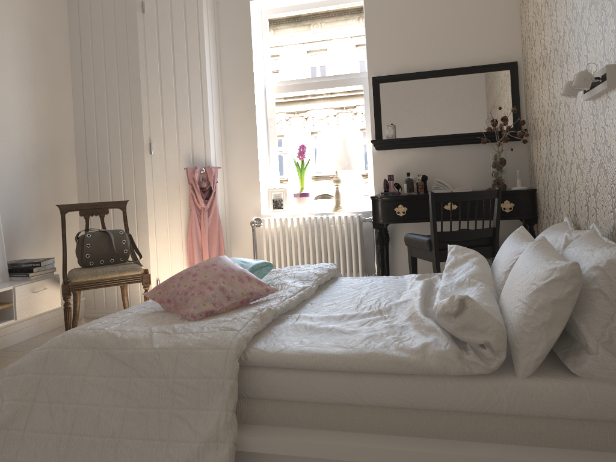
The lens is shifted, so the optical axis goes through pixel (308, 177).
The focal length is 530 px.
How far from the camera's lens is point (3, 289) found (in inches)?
119

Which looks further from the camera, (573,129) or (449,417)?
(573,129)

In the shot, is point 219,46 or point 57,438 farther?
point 219,46

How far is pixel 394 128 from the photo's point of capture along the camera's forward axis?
4051 mm

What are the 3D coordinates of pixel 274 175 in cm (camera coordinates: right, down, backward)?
(-29, -2, -462)

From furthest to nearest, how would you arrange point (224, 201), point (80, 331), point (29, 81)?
point (224, 201) > point (29, 81) > point (80, 331)

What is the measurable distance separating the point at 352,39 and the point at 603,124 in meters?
2.90

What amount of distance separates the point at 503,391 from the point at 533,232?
7.91 feet

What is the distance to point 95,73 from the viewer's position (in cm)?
406

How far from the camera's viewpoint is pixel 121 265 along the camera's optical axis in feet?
11.2

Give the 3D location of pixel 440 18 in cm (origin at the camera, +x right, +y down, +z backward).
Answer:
(99, -119, -399)

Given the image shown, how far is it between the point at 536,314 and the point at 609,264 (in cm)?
23

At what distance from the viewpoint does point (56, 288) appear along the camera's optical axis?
3.40 m

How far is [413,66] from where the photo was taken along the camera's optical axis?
4.05m

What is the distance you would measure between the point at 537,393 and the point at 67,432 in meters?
1.31

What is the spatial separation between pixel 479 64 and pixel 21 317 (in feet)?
11.4

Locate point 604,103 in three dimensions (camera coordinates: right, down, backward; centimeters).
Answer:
(100, -25, -178)

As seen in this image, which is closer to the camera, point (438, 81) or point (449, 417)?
point (449, 417)

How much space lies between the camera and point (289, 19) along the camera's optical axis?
4.61m

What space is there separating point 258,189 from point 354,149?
34.1 inches

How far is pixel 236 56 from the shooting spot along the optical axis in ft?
14.6

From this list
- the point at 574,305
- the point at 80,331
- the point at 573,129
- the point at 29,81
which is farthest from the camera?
the point at 29,81

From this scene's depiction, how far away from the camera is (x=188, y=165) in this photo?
13.5 ft
